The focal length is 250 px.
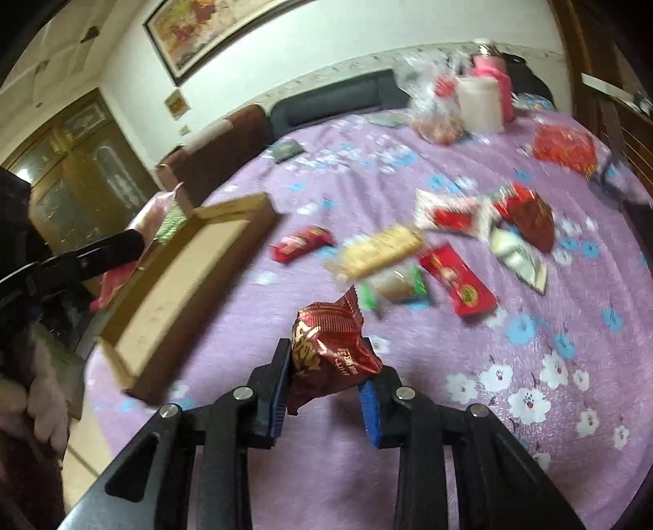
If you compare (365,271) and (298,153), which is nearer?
(365,271)

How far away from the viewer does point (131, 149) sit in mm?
2256

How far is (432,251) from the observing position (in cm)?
18.1

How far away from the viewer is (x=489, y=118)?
285 mm

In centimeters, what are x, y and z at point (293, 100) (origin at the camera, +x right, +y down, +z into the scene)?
(-19.9, -125.2, 140.5)

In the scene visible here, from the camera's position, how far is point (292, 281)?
0.804 ft

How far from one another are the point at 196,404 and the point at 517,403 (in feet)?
0.801

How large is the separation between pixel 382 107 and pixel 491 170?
49.82 inches

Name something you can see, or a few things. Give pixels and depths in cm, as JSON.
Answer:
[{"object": "green-ended sweet", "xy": [398, 285], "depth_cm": 17.9}, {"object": "dark red crinkled snack bag", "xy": [330, 351], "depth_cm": 8.9}, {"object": "yellow biscuit pack", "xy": [381, 250], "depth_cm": 21.4}, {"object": "gold seal", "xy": [468, 293], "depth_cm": 15.0}, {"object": "small red packet", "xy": [302, 242], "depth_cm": 25.8}, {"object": "white-and-red packet", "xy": [453, 214], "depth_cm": 19.3}]

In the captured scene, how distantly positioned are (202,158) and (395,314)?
1553mm

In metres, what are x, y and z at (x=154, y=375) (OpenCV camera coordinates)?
(-0.170, 0.095, 0.198)

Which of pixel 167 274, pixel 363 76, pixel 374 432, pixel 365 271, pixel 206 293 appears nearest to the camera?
pixel 374 432

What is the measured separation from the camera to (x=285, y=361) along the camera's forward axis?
0.322 feet

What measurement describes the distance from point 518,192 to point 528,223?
3.8 centimetres

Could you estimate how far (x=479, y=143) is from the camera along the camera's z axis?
0.299 metres

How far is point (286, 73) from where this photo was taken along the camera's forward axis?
1365 mm

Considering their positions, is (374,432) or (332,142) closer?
(374,432)

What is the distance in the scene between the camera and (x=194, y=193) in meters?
1.284
